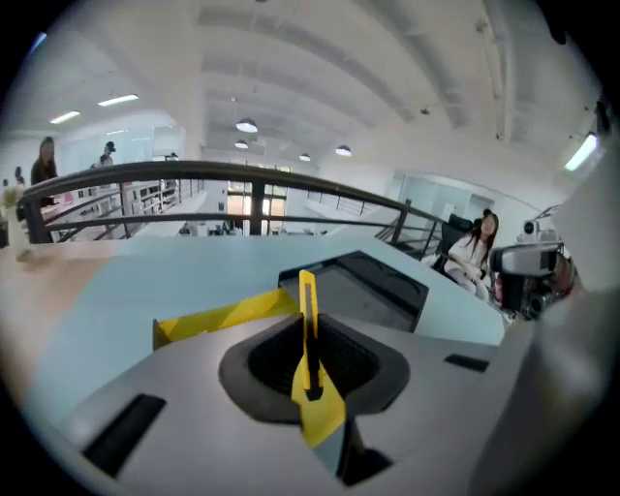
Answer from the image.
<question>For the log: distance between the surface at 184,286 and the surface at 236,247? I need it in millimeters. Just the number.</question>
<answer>221</answer>
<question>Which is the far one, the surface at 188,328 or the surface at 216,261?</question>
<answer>surface at 216,261</answer>
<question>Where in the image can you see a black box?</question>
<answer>374,287</answer>
